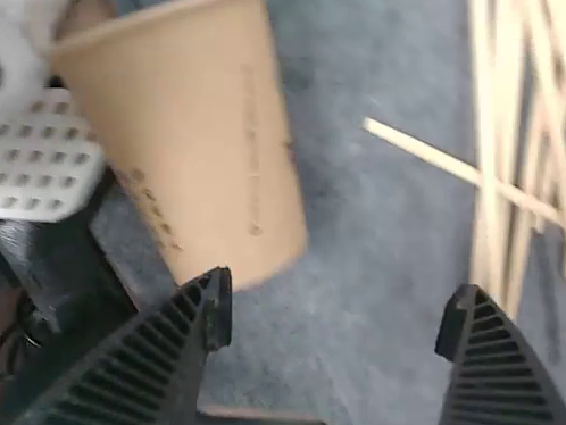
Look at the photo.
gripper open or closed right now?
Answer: Open.
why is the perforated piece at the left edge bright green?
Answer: It's not green, it's white.
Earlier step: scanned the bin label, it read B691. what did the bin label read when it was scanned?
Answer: The bin label read B691.
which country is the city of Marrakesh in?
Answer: Morocco.
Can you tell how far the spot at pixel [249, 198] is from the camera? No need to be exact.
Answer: 161mm
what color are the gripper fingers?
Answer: The gripper fingers are black.
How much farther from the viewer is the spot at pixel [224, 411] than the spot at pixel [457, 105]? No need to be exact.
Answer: 32mm
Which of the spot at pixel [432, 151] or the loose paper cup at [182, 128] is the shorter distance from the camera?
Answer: the loose paper cup at [182, 128]
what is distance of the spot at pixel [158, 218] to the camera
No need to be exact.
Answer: 165mm
